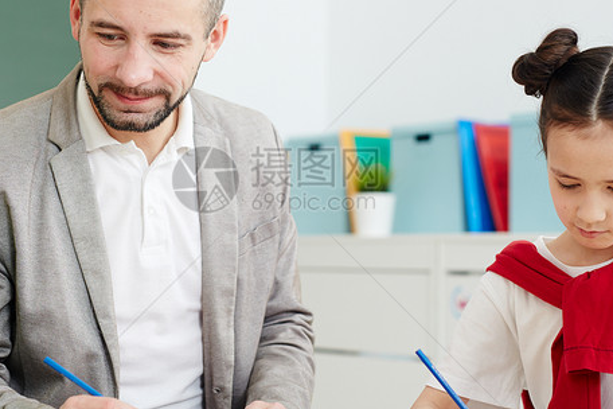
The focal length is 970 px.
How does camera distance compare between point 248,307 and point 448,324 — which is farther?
point 448,324

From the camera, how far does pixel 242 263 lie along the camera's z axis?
149 centimetres

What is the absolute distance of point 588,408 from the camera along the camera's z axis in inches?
46.8

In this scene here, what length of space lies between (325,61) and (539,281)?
197cm

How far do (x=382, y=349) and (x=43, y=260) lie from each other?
142 centimetres

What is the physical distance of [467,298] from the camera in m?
2.31

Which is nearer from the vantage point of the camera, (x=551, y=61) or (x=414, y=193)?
(x=551, y=61)

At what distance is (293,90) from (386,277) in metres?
0.85

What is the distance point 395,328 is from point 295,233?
41.8 inches

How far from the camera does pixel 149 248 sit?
4.79 feet

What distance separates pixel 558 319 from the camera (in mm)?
1267

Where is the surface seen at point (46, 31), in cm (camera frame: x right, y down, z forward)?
(-74, -49, 272)

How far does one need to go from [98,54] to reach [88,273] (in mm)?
311

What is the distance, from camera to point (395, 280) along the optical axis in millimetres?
2544

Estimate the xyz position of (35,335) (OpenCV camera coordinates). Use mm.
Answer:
(-377, 182, 1346)

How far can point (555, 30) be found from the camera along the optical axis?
1280mm

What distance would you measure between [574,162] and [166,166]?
0.63 m

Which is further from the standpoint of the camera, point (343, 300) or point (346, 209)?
point (343, 300)

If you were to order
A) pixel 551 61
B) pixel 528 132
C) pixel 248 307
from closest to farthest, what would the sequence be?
pixel 551 61 → pixel 248 307 → pixel 528 132

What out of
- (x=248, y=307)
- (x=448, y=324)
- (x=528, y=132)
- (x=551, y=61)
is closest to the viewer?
(x=551, y=61)

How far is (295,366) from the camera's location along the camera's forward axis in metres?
1.51

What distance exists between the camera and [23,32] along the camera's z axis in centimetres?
269

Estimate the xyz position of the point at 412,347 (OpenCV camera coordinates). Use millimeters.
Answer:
(278, 378, 2587)
